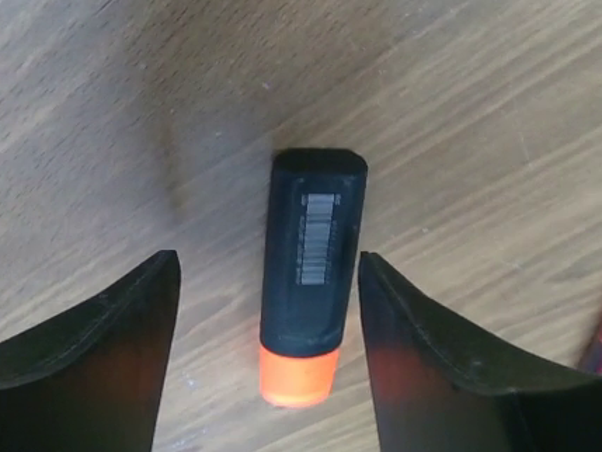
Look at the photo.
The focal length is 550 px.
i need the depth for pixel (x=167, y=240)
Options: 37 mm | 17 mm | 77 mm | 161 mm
161 mm
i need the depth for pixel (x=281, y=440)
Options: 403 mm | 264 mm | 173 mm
264 mm
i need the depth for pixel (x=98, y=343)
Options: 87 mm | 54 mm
87 mm
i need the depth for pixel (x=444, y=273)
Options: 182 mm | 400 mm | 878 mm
182 mm
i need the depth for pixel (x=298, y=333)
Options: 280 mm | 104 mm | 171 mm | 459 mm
171 mm
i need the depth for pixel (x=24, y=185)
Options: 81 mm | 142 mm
142 mm
